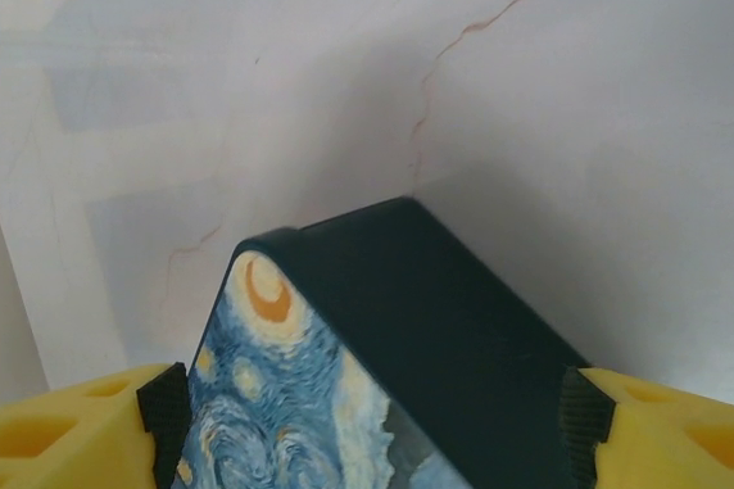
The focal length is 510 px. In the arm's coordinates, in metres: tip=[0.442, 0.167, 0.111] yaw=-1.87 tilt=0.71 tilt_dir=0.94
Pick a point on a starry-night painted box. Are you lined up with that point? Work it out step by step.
Starry-night painted box: at (372, 376)
Spot straight below the gripper: (559, 255)
Error right in the picture ≈ -0.019 m
Error up in the picture ≈ -0.016 m
Picture right, in the arm's axes = (cos(yaw), sin(yaw)) = (cos(-1.87), sin(-1.87)) = (-0.295, -0.956)
Picture up, in the arm's axes = (-sin(yaw), cos(yaw)) = (0.956, -0.295)
Move = error right × picture right + error up × picture up = -0.019 × (-0.295, -0.956) + (-0.016) × (0.956, -0.295) = (-0.010, 0.023) m
Goal = tip + move = (0.442, 0.167) + (-0.010, 0.023) = (0.432, 0.190) m
Distance to move = √((-0.010)² + 0.023²) = 0.025 m
Lined up (within 0.02 m)? 0.025 ≥ 0.02, so no
